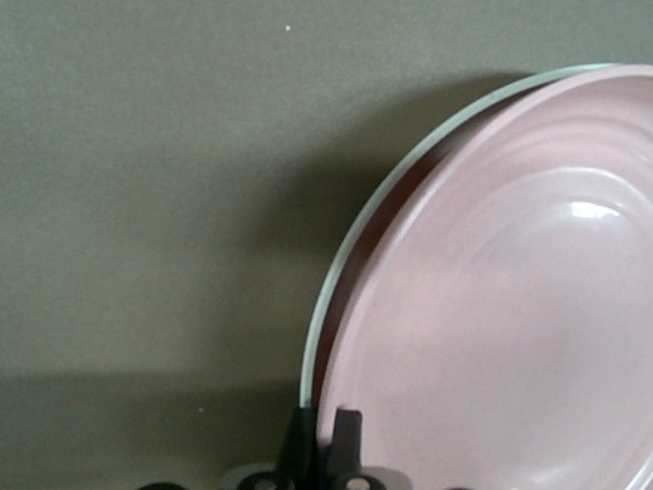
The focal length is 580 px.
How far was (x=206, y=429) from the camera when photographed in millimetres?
182

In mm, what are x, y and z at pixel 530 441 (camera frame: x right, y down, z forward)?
(69, 66, 190)

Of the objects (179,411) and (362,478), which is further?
(179,411)

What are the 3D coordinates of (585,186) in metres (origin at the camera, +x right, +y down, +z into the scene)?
(0.080, -0.018, 0.172)

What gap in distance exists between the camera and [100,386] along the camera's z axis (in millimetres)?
172

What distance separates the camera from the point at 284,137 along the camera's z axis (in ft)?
0.56

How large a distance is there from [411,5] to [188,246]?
0.323 feet

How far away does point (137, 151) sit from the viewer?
6.38 inches

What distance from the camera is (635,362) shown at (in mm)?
197

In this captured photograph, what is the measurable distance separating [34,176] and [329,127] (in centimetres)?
8.2

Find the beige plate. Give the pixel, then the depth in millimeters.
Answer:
(329, 307), 160 millimeters

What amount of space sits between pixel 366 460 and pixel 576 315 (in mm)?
84

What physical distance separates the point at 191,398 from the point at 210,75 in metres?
0.10

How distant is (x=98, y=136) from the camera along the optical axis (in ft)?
0.52

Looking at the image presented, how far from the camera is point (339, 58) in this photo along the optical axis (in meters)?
0.17

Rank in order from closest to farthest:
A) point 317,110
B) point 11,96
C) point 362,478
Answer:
point 362,478 → point 11,96 → point 317,110

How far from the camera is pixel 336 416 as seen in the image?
15.7 cm

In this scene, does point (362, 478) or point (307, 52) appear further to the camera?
point (307, 52)
